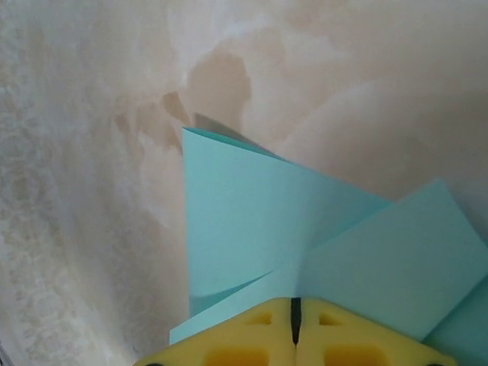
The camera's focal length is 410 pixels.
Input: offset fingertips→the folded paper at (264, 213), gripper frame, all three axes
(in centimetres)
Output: 0.8 centimeters to the left, 2.1 centimeters up and 1.3 centimeters forward from the fingertips.
